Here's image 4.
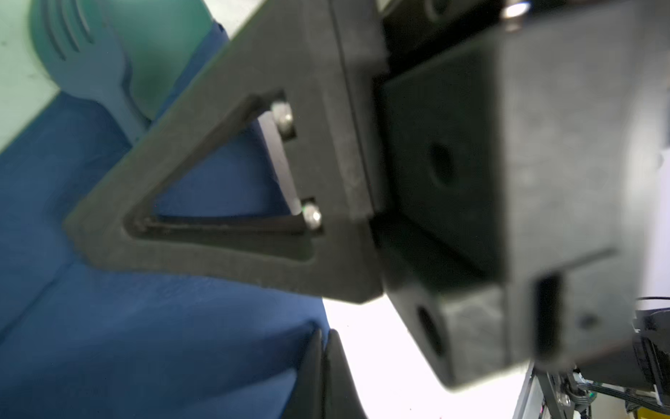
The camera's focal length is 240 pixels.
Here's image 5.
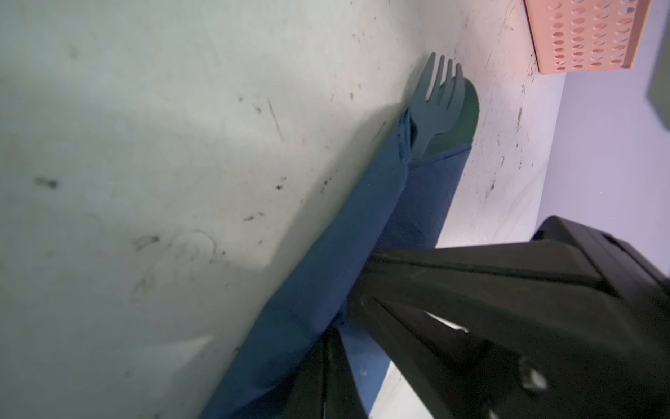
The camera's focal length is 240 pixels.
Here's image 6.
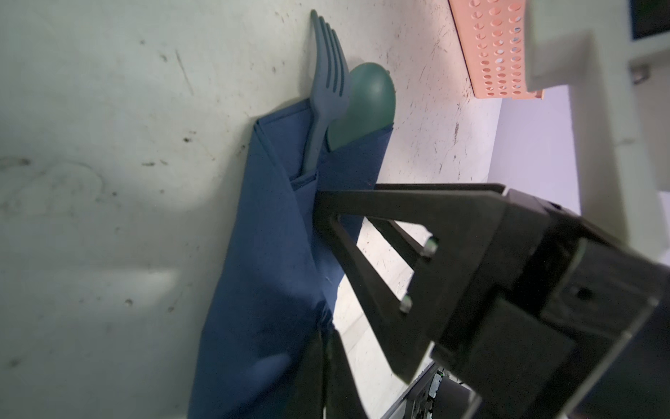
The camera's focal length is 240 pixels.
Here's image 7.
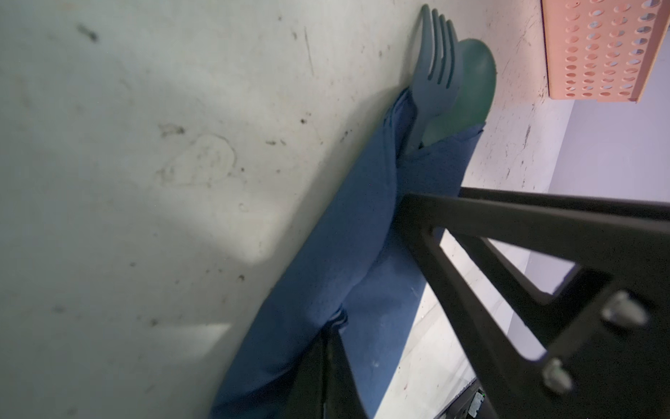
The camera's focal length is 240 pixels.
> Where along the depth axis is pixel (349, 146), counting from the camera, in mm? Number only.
97
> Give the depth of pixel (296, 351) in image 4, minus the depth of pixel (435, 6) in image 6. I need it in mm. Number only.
-133
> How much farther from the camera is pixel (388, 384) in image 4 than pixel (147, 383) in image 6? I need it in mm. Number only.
48
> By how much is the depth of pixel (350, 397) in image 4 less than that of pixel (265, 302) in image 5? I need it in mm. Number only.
21
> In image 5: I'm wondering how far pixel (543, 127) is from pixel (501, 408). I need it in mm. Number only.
516
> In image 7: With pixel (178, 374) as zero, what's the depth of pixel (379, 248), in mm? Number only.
31
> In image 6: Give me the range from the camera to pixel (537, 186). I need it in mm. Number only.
606
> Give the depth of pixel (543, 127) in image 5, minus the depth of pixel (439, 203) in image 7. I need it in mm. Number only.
351
